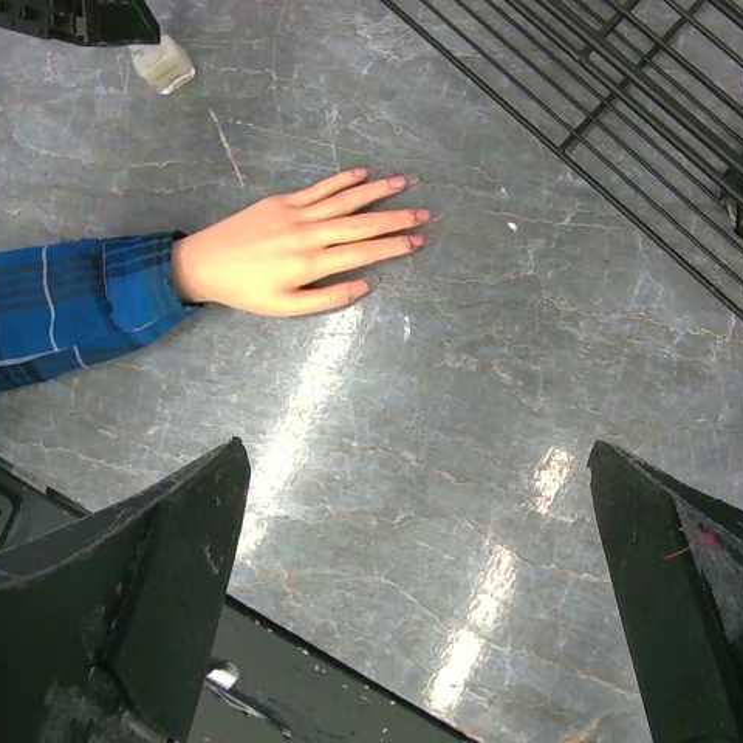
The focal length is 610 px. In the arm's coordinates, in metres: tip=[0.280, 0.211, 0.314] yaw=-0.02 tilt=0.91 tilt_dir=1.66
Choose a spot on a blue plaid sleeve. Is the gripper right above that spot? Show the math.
Blue plaid sleeve: at (28, 316)
Going straight down, the gripper lands at: (481, 414)
Gap right in the image ≈ -0.329 m
Gap up in the image ≈ 0.075 m
Image right, in the arm's axes = (cos(yaw), sin(yaw)) = (cos(-0.02), sin(-0.02)) = (1.000, -0.020)
Image up, in the arm's axes = (-sin(yaw), cos(yaw)) = (0.020, 1.000)
Move = gap right * image right + gap up * image up = -0.329 * (1.000, -0.020) + 0.075 * (0.020, 1.000) = (-0.328, 0.082) m
Goal = tip + move = (0.280, 0.211) + (-0.328, 0.082) = (-0.048, 0.293) m
Length of the move = sqrt((-0.328)^2 + 0.082^2) = 0.338 m
Lined up (within 0.02 m)? 0.338 >= 0.02, so no
